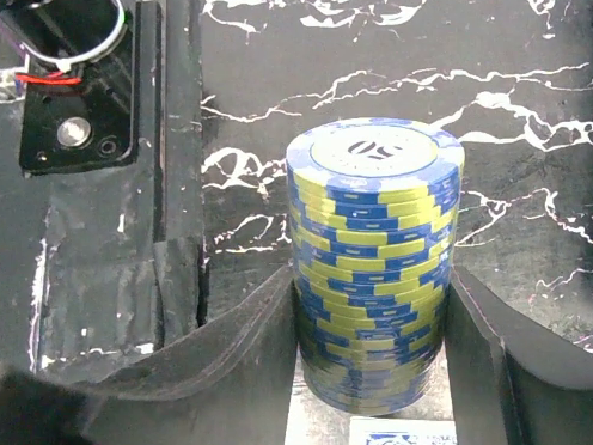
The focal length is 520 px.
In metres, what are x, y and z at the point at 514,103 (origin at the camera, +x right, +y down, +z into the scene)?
(0.137, -0.075, 0.307)

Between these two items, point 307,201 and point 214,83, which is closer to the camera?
point 307,201

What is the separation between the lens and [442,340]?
135mm

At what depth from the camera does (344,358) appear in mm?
126

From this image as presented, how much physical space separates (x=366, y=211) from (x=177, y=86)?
0.939 feet

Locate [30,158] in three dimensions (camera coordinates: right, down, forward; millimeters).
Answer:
(-160, -40, 345)

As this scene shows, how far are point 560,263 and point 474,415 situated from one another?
8.21 inches

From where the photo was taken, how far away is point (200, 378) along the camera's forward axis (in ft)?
0.243

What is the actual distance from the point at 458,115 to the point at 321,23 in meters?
0.115

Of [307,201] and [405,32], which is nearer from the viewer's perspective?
[307,201]

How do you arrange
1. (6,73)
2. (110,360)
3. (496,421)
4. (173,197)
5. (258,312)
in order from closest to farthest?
(496,421), (258,312), (110,360), (173,197), (6,73)

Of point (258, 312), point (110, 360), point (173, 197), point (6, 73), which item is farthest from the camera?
point (6, 73)

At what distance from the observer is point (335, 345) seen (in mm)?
125

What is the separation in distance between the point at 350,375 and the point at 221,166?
0.217m

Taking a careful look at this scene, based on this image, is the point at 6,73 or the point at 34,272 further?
the point at 6,73

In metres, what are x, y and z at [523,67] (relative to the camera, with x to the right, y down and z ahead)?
(0.146, -0.100, 0.313)

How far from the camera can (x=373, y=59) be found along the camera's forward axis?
334mm

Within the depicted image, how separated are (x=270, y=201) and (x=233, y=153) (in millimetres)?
40

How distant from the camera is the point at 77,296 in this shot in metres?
0.316

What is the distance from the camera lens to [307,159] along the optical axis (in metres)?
0.112

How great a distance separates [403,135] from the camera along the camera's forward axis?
0.389 ft

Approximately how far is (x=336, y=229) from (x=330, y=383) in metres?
0.049

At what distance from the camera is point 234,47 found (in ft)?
1.163
